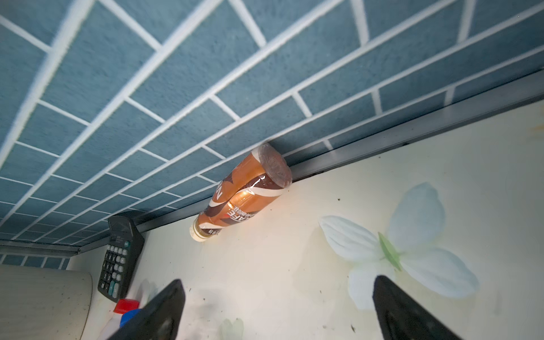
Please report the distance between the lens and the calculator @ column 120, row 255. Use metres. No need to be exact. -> 0.38
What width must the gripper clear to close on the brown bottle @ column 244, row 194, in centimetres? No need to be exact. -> 5
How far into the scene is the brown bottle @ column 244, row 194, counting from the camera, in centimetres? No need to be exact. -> 21
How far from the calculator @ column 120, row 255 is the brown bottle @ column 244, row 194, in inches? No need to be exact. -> 14
